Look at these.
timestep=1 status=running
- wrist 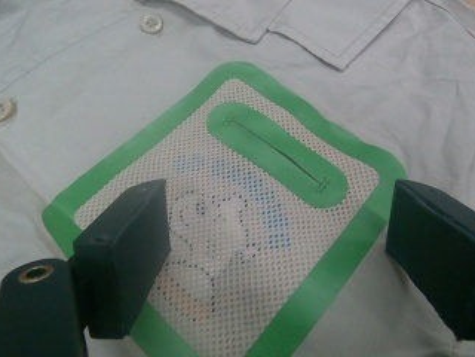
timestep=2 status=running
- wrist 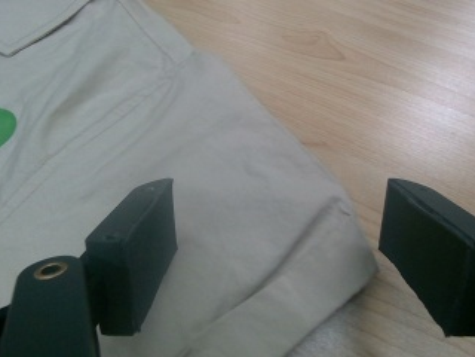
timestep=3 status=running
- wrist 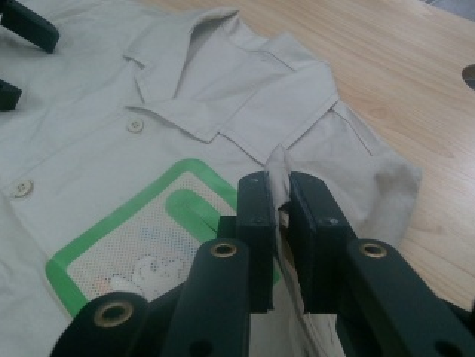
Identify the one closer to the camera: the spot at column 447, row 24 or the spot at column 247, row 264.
spot at column 247, row 264
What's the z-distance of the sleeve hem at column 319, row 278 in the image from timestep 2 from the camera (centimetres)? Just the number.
10.4
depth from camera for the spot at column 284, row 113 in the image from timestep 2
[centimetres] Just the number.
15.1
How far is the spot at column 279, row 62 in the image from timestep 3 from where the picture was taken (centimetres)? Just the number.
25.3
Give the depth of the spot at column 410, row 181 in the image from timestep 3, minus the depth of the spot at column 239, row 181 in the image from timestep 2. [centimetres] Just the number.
5.3
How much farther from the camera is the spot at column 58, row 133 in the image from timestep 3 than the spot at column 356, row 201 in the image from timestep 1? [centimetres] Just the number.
10.8
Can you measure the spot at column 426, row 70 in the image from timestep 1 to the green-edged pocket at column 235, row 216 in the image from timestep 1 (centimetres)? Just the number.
10.6
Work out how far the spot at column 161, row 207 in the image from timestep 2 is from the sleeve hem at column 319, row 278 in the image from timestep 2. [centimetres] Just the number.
5.6
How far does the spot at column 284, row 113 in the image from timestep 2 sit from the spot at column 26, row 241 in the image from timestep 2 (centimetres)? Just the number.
11.5
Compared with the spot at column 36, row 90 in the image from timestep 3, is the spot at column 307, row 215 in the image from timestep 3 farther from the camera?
No
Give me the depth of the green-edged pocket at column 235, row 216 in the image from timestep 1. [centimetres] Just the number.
10.9
